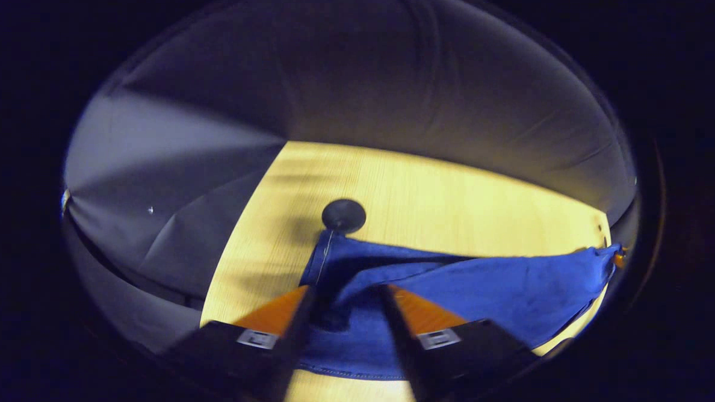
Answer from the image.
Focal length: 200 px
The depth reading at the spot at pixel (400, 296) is twelve centimetres.
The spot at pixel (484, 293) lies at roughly nineteen centimetres from the camera.
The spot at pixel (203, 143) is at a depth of twenty-one centimetres.
